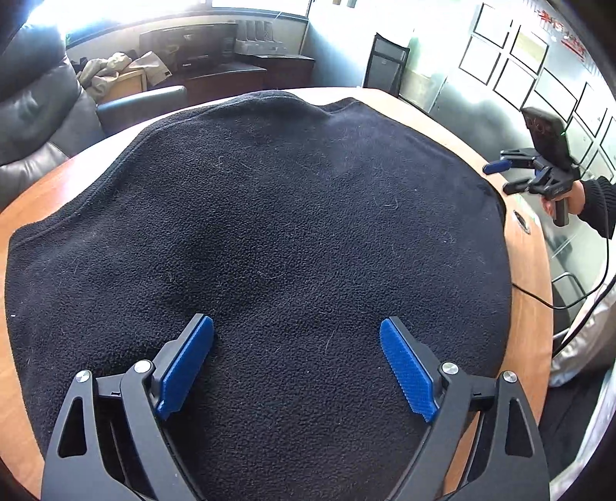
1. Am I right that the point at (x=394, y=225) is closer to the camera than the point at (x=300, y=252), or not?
no
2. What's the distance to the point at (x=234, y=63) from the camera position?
1169 mm
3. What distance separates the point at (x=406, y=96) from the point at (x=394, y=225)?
1910 mm
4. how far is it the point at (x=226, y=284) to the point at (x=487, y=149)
1934 mm
